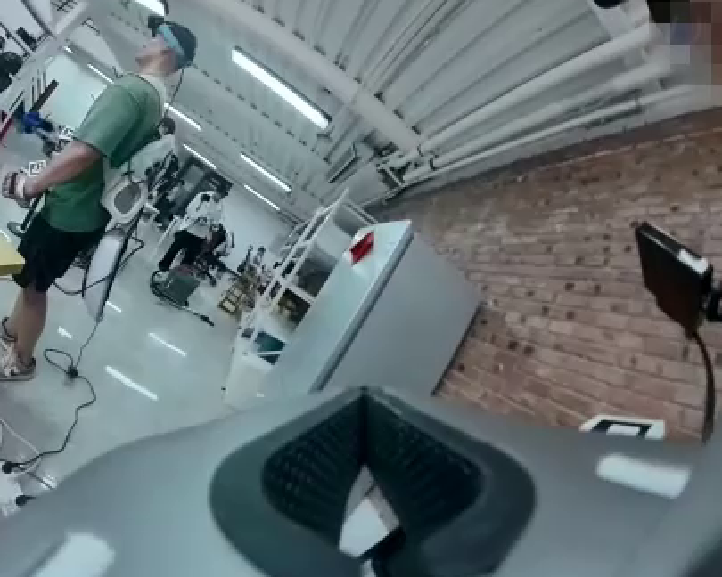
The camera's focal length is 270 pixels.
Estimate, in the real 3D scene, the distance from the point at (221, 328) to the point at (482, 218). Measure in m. The vector from the point at (221, 328) to the point at (482, 218) has a length of 3.16 m.
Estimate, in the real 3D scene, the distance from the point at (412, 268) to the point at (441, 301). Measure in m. The vector from the point at (412, 268) to the point at (441, 301) has a length of 0.21 m.
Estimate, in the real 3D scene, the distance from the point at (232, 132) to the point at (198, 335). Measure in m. The vector from the point at (232, 132) to the point at (198, 335) has a length of 3.54 m.
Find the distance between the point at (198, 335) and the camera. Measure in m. From the lens, the point at (198, 335) is about 2.57 m away.
